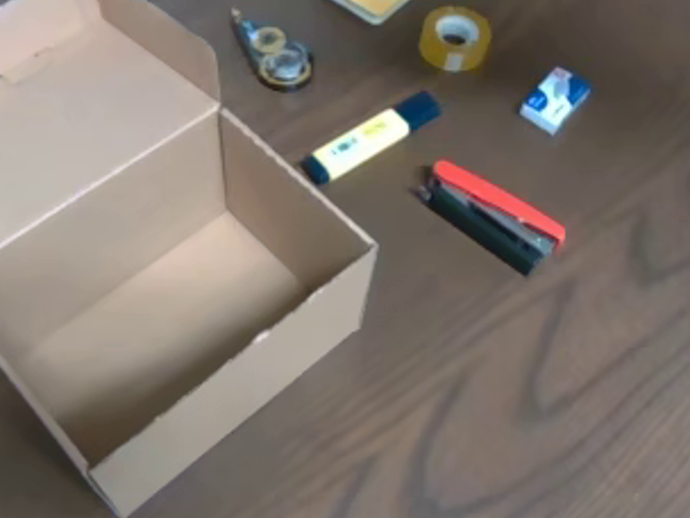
Work out how far the yellow tape roll @ x=452, y=32 is from the unclosed cardboard box @ x=146, y=264.
a. 32.0cm
b. 16.5cm
Answer: a
What's the yellow tape roll @ x=452, y=32's width?
a. 5.4cm
b. 8.3cm
Answer: a
Please tell me the depth of the unclosed cardboard box @ x=146, y=264 as seen from the camera.
a. 423.8cm
b. 50.3cm
c. 102.4cm
d. 208.3cm
Answer: b
Need depth of the yellow tape roll @ x=452, y=32 from the camera.
a. 114.5cm
b. 218.1cm
c. 60.1cm
Answer: c
